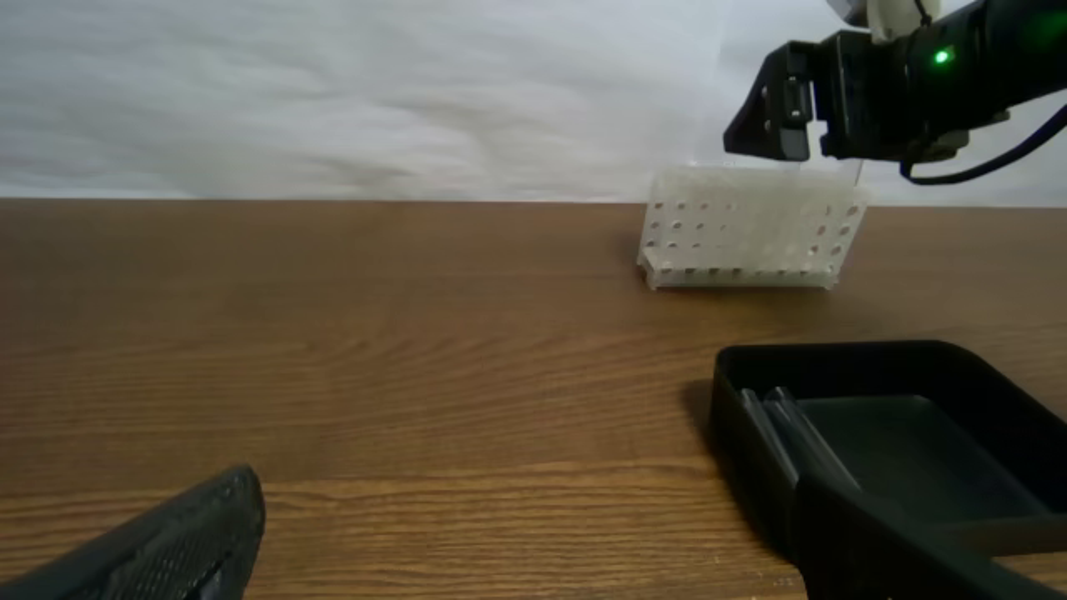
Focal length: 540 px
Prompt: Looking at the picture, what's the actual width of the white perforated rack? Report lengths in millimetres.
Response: 105

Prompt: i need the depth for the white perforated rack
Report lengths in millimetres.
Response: 458

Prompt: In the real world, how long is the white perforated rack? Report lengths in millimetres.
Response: 189

